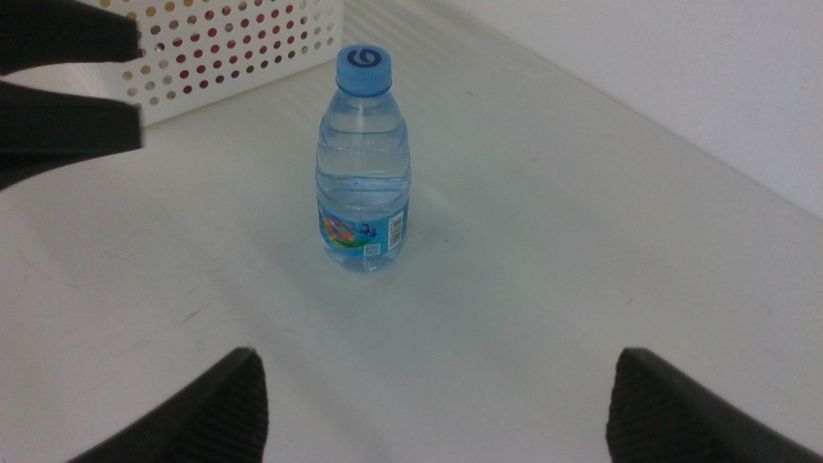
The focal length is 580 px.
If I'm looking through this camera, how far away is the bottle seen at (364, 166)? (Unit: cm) 35.4 cm
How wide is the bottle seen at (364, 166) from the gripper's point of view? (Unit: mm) 58 mm
